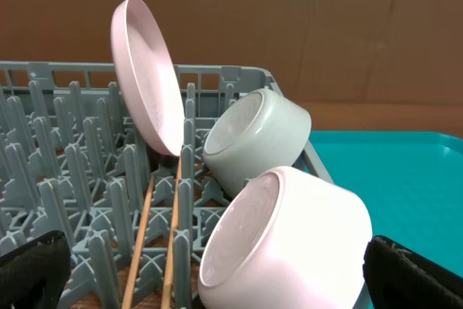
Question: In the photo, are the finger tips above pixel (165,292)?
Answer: Yes

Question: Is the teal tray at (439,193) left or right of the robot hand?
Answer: Right

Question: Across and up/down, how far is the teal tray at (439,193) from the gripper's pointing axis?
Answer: Right: 27.3 cm, down: 15.4 cm

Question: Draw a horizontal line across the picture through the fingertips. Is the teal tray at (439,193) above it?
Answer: Yes

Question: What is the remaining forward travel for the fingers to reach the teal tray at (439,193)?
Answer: 23.8 cm

